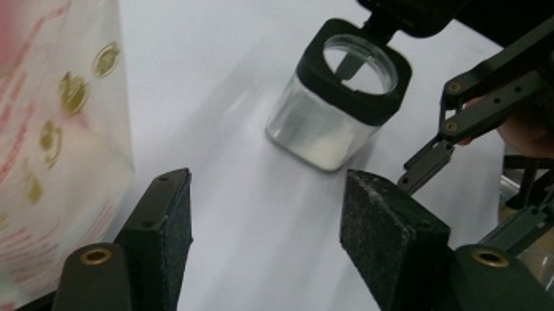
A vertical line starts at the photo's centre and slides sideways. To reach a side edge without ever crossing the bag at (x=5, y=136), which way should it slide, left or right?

right

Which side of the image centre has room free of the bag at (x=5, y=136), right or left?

right

